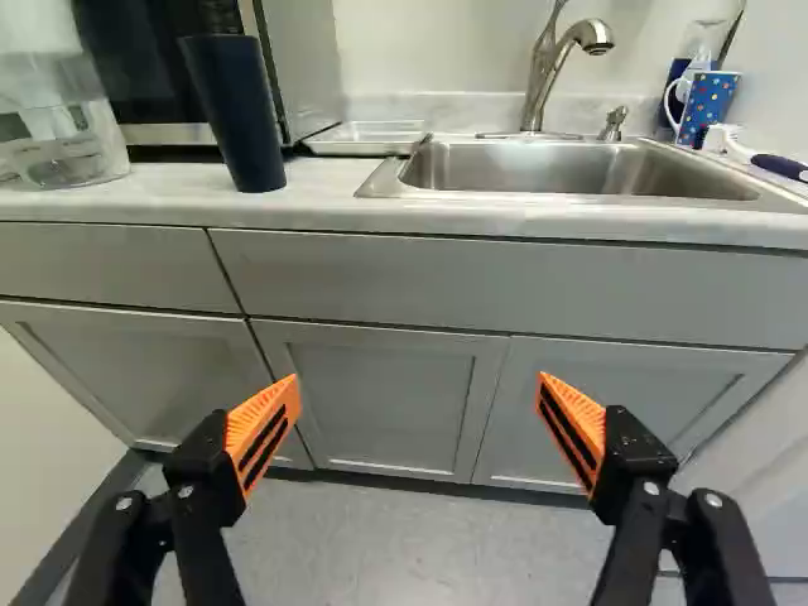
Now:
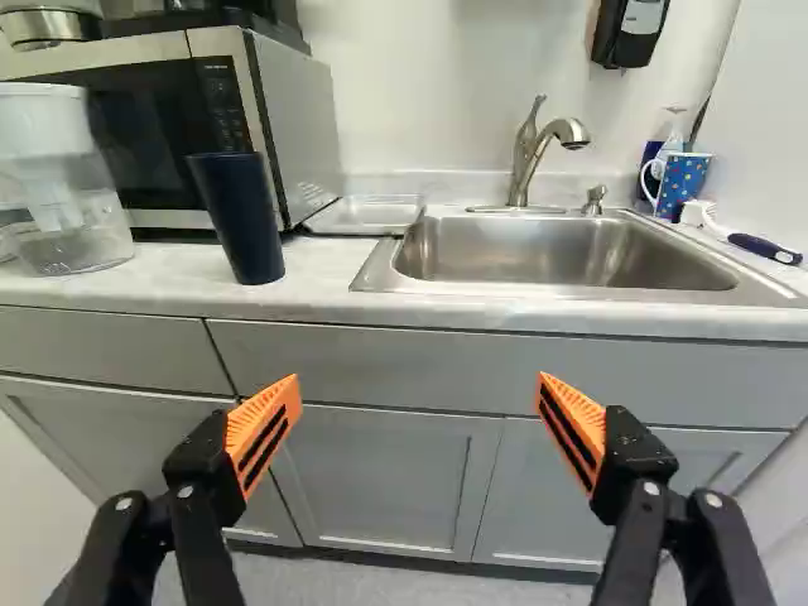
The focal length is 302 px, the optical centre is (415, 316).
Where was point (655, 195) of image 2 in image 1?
[679, 119]
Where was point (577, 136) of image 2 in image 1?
[601, 38]
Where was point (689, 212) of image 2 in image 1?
[713, 137]
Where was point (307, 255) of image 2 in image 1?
[309, 171]
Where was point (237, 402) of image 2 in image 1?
[245, 321]
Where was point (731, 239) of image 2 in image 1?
[754, 160]
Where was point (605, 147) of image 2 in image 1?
[627, 67]
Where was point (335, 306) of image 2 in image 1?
[340, 211]
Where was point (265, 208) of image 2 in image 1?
[263, 108]
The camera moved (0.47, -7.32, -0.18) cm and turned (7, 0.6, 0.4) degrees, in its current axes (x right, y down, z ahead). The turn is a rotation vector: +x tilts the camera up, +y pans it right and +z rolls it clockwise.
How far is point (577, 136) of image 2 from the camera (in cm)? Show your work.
Match in image 1: (601, 38)
Lens distortion: too large to triangulate
Depth ≈ 53.9 cm
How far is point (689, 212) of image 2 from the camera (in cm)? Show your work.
Match in image 1: (713, 137)
Lens distortion: too large to triangulate
Depth ≈ 68.0 cm
